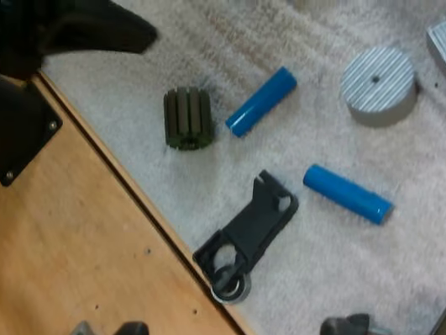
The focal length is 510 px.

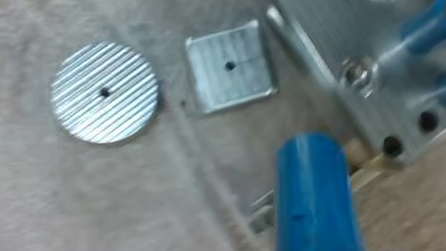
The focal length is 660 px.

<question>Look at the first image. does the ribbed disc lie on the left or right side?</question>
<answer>right</answer>
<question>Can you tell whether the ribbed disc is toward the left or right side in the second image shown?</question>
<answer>left</answer>
